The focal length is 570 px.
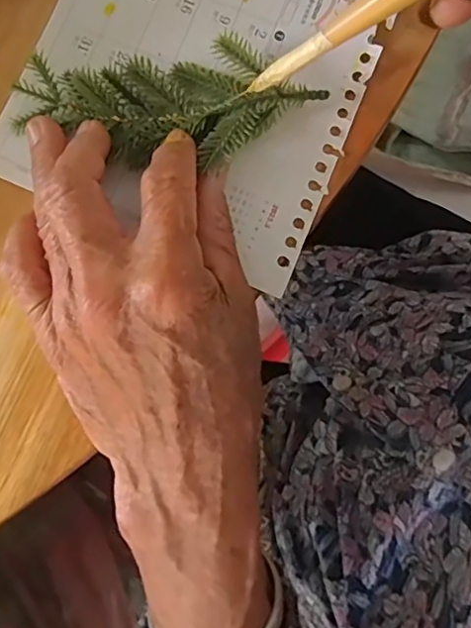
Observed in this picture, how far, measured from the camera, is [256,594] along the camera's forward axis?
0.721 ft

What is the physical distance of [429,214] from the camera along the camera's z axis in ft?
1.55

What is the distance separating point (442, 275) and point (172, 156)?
26.7cm

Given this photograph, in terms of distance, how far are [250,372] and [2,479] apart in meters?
0.11

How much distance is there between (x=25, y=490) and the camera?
0.24 meters

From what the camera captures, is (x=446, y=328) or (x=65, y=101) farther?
(x=446, y=328)

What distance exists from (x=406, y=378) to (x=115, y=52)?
24.8cm

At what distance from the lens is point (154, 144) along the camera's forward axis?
226 mm

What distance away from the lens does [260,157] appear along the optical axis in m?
0.24

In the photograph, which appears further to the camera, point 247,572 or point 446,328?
point 446,328

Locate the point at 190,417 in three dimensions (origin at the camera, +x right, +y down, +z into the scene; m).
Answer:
(-0.015, 0.032, 0.198)

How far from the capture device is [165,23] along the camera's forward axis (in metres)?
0.23

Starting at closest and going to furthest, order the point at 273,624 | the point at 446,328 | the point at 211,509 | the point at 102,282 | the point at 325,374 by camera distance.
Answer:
the point at 102,282 → the point at 211,509 → the point at 273,624 → the point at 446,328 → the point at 325,374

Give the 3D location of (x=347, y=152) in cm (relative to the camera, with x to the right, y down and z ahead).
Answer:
(4.7, -6.9, 23.6)

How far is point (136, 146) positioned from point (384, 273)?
247mm

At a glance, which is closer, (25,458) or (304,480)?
(25,458)

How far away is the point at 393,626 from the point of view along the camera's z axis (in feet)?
0.98

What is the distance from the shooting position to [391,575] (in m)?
0.32

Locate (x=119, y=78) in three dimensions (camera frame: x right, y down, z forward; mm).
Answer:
(-50, -100, 226)

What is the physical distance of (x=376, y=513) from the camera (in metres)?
0.35

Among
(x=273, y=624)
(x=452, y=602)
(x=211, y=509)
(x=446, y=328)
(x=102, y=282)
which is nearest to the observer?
(x=102, y=282)

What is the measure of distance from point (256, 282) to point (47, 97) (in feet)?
0.39

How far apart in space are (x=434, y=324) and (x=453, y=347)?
0.02m
